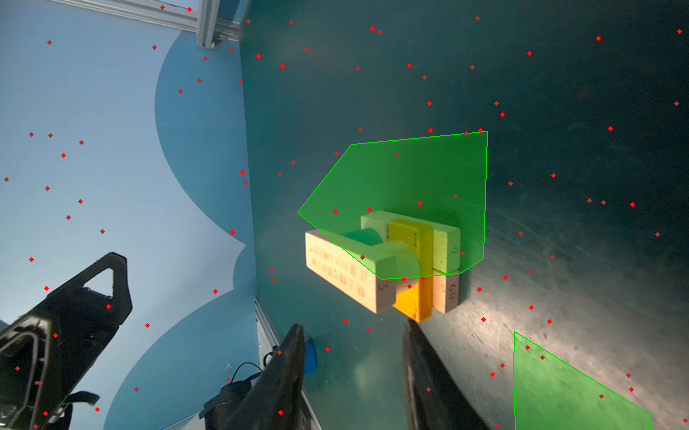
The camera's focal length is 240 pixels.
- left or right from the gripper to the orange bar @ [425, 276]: Right
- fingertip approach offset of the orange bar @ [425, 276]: 5 centimetres
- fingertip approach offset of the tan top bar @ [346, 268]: 4 centimetres
